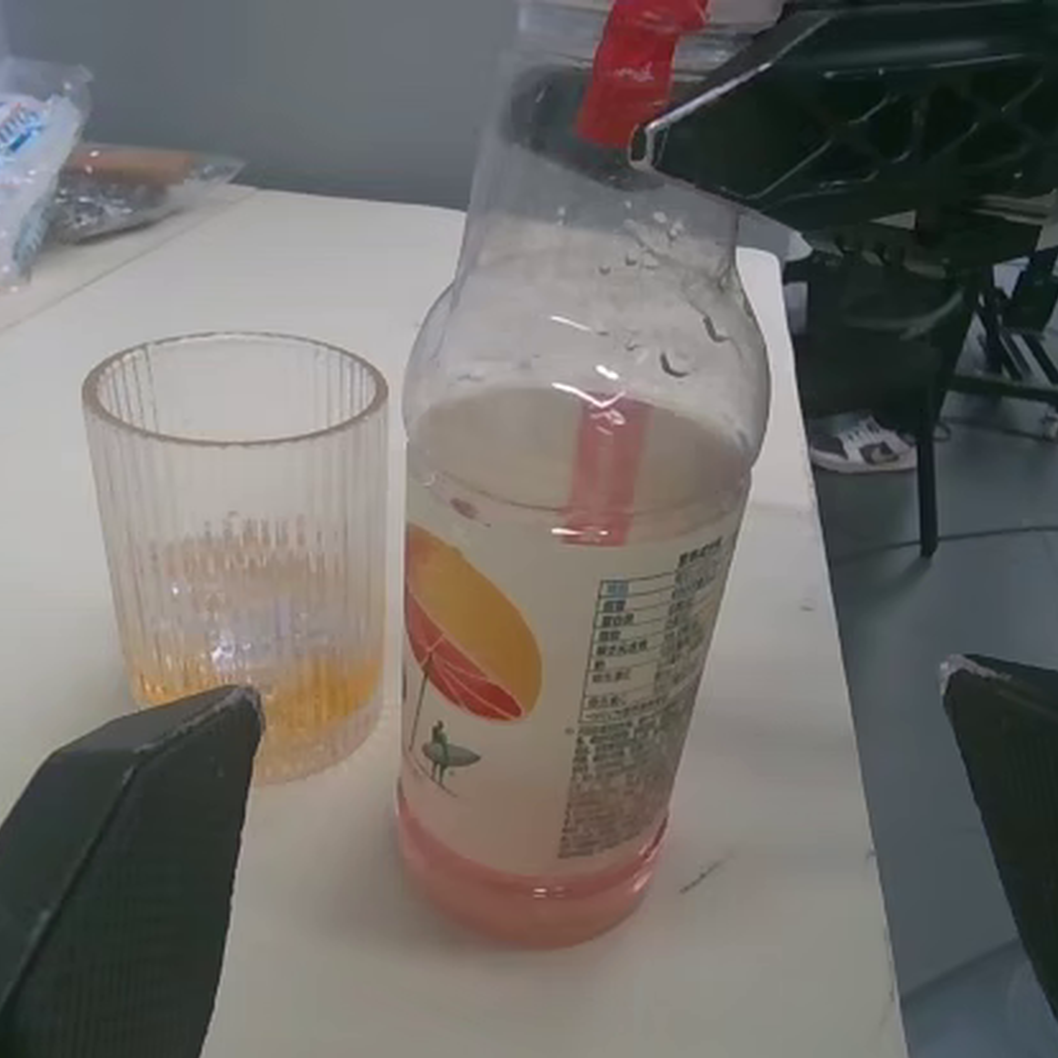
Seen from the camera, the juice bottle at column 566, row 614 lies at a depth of 17.9 cm.
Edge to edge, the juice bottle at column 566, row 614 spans 6.1 cm.
